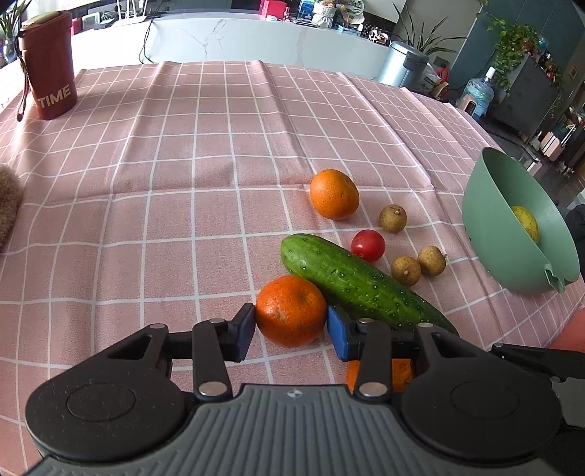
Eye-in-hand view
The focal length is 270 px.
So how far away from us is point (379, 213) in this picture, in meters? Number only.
0.255
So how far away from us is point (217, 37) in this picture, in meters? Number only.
1.147
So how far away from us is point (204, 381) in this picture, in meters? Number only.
0.063
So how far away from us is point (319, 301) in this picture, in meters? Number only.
0.149
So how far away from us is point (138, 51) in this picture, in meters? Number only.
1.041
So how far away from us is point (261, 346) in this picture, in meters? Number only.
0.163
